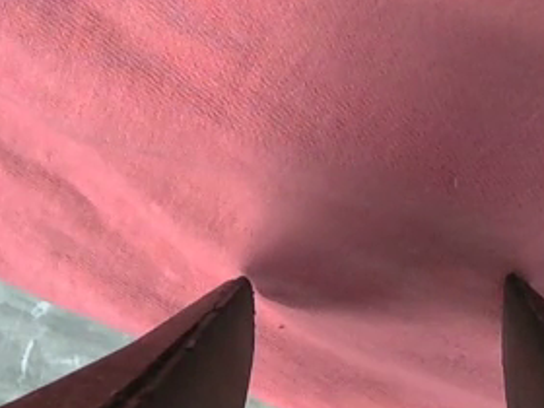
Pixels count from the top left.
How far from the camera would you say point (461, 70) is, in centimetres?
11.2
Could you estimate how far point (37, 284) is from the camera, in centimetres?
18.8
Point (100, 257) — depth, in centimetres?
17.7
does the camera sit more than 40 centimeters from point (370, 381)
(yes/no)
no
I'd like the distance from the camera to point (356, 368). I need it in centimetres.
17.6
